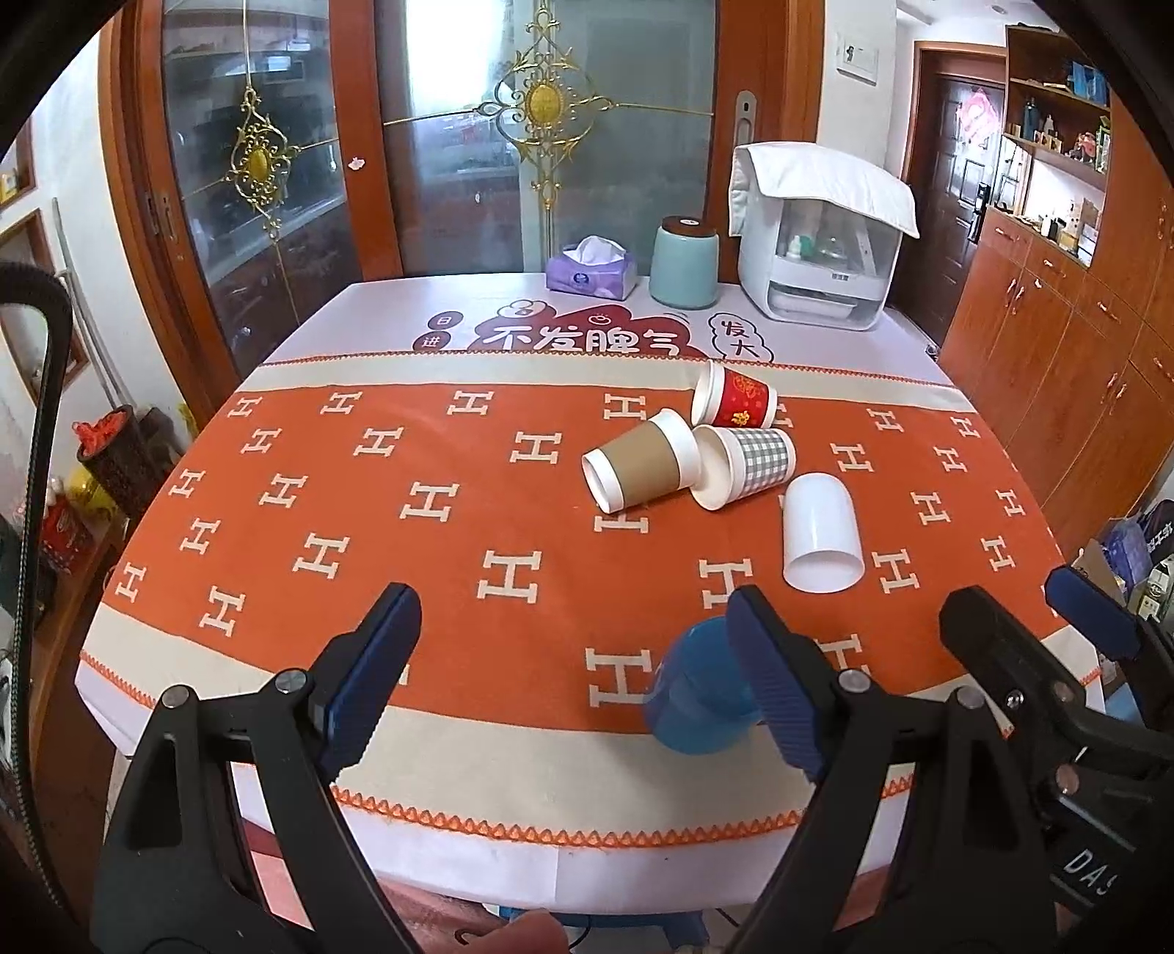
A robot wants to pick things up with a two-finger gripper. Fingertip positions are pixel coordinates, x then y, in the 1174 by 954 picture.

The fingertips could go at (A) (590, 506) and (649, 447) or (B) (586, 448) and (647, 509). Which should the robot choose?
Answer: B

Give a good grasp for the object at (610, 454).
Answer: [[610, 437], [672, 499]]

